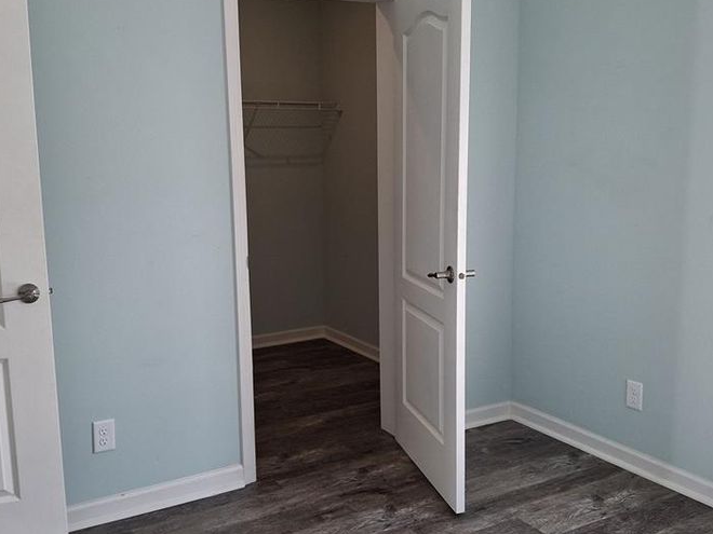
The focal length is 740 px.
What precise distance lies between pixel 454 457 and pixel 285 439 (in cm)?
107

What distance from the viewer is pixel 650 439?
309 centimetres

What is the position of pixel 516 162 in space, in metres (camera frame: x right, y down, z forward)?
(0.79, -0.52, 3.65)

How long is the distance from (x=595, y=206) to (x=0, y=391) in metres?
2.45

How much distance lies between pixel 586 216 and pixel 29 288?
90.0 inches

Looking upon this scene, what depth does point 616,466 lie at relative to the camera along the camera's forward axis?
10.5 feet

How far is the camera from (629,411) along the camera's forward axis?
3170mm

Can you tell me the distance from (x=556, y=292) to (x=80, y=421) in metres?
2.16

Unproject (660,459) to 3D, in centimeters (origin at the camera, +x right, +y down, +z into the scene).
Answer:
(126, 80, 305)

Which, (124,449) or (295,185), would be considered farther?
(295,185)

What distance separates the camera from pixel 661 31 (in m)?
2.88

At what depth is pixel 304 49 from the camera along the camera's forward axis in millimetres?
5229

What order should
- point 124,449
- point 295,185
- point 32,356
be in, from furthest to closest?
point 295,185 > point 124,449 > point 32,356

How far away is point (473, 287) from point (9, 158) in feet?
7.10

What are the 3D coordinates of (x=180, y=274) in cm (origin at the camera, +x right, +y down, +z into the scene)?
(-68, 3, 287)

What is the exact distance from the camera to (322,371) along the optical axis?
4.67 m

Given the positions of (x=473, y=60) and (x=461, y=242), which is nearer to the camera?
(x=461, y=242)

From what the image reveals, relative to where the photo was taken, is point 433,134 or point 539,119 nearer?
point 433,134

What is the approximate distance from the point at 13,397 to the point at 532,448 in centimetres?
223

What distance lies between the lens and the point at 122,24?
8.67ft

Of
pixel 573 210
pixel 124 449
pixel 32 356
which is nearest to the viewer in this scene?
pixel 32 356

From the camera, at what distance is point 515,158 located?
365 cm

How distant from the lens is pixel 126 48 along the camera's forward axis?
266 cm
